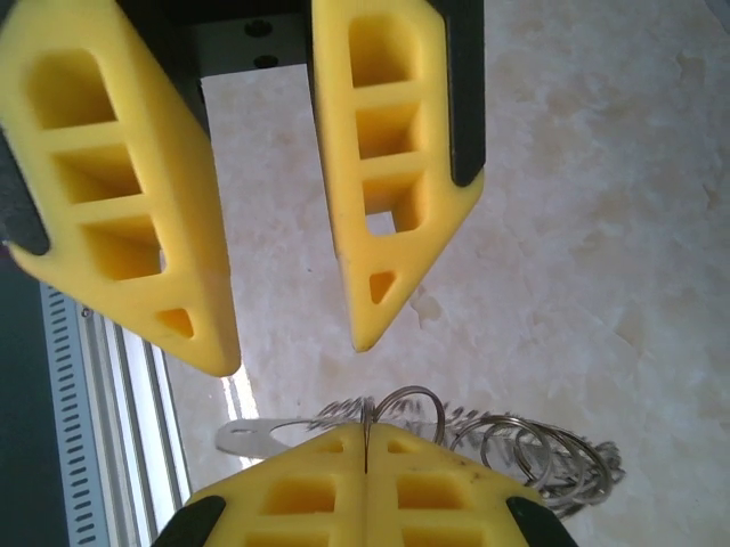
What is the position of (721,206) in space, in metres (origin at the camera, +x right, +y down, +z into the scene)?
(0.360, -0.072, 0.448)

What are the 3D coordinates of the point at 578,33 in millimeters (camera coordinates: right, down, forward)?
(250, -287, 521)

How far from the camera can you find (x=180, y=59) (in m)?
0.098

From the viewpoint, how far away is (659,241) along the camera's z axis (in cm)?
44.7

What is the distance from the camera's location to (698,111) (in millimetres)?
478

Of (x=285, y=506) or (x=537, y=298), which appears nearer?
(x=285, y=506)

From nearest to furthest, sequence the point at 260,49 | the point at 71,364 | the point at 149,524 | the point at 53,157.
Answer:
the point at 53,157 → the point at 260,49 → the point at 149,524 → the point at 71,364

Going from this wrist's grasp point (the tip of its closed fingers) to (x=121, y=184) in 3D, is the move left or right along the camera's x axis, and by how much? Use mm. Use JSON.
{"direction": "left", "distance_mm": 45}

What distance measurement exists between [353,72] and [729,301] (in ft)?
1.629

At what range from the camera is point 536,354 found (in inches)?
17.00

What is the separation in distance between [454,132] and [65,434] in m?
0.545

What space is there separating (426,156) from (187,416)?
0.455 meters

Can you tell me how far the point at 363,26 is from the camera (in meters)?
0.069

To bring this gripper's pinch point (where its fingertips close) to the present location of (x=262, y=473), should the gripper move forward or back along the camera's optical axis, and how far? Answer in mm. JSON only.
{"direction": "back", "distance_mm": 23}

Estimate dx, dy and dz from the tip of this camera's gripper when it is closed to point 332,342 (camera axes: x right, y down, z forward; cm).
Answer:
(-3.4, 3.0, 36.5)

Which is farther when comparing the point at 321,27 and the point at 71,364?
the point at 71,364

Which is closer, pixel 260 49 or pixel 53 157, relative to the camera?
pixel 53 157

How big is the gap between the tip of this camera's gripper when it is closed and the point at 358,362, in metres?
0.359

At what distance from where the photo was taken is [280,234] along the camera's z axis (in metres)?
0.497

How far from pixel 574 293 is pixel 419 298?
6.03 inches

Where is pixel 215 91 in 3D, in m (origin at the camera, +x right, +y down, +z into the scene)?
(-0.188, -0.234, 0.559)

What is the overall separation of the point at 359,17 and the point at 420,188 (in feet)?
0.094

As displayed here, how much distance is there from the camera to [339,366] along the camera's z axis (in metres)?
0.451

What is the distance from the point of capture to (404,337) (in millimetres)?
451

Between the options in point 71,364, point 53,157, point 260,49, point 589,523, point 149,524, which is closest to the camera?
point 53,157

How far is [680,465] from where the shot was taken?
1.290ft

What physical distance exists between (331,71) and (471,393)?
15.89 inches
